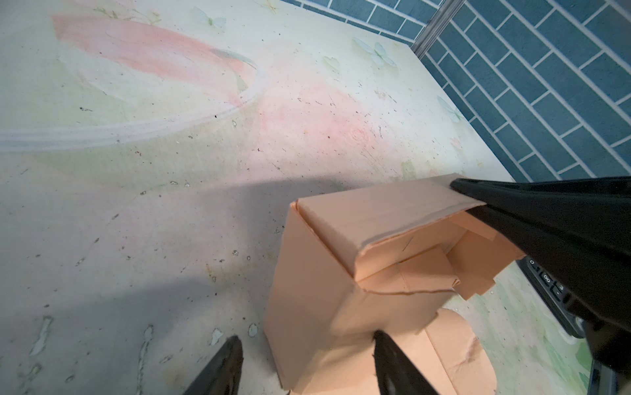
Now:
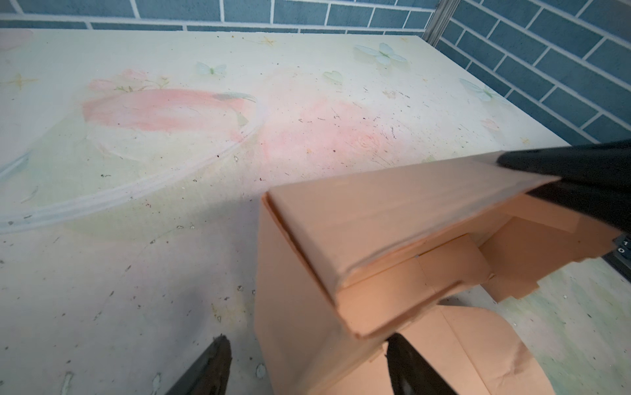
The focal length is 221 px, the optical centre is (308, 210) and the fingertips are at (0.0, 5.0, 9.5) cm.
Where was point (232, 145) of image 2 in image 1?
[230, 109]
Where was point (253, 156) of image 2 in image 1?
[252, 124]
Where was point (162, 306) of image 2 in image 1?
[154, 260]
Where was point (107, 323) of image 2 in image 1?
[92, 270]
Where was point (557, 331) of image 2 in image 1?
[483, 317]
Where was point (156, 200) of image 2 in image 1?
[147, 149]
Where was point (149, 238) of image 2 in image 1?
[139, 189]
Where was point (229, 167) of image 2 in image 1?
[227, 130]
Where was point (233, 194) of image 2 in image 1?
[230, 159]
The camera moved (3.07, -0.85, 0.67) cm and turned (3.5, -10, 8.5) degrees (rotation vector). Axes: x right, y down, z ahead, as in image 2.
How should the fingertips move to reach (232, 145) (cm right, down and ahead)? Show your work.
Match in image 1: (230, 109)
Lens distortion: small
Without the rotation = (230, 109) rotated by (-3.5, 10, -8.5) degrees = (261, 138)
Disparity in x = 261 - 232 = 29 px
Pixels from centre = 261 - 308 = -47 px
Depth = (focal length * move right - pixels from centre * move ahead) / disparity = (221 * 3.07 - (-47) * 0.67) / 29 = (678.47 - (-31.49)) / 29 = 709.96 / 29 = 24.5 cm
Right of the camera ≈ -8.5 cm
Down from the camera ≈ -6.7 cm
From the fingertips = (right, down, depth) - fingertips = (-8.5, -6.7, 24.5) - (0.0, 5.0, 9.5) = (-8.5, -11.7, 15.0) cm
Would closing now pinch that exact spot? no
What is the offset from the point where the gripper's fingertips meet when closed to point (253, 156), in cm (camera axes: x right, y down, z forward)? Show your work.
Match in image 1: (252, 124)
Lens distortion: small
Without the rotation = (252, 124) rotated by (-3.5, 10, -8.5) degrees = (282, 148)
Disparity in x = 282 - 253 = 29 px
Pixels from centre = 282 - 308 = -26 px
Depth = (focal length * move right - pixels from centre * move ahead) / disparity = (221 * 3.07 - (-26) * 0.67) / 29 = (678.47 - (-17.42)) / 29 = 695.89 / 29 = 24.0 cm
Right of the camera ≈ -5.9 cm
Down from the camera ≈ -5.6 cm
From the fingertips = (right, down, depth) - fingertips = (-5.9, -5.6, 24.0) - (0.0, 5.0, 9.5) = (-5.9, -10.6, 14.5) cm
Would closing now pinch that exact spot? no
